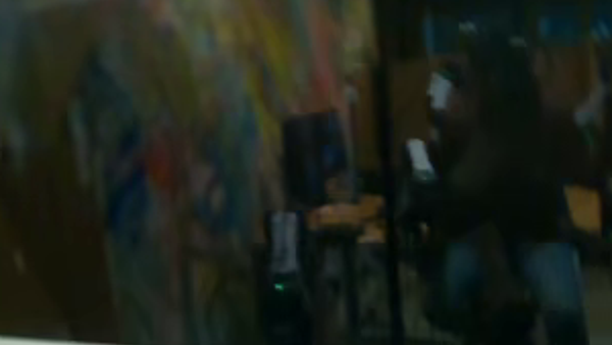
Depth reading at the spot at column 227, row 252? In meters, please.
0.982 m
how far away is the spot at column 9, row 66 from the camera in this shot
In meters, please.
1.001 m
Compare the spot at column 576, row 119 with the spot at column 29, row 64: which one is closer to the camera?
the spot at column 576, row 119
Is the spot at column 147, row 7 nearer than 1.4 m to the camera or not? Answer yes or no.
yes
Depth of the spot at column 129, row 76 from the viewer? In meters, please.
1.006 m
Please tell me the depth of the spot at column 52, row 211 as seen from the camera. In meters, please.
0.993 m
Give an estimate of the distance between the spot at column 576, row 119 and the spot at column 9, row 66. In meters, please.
0.806 m
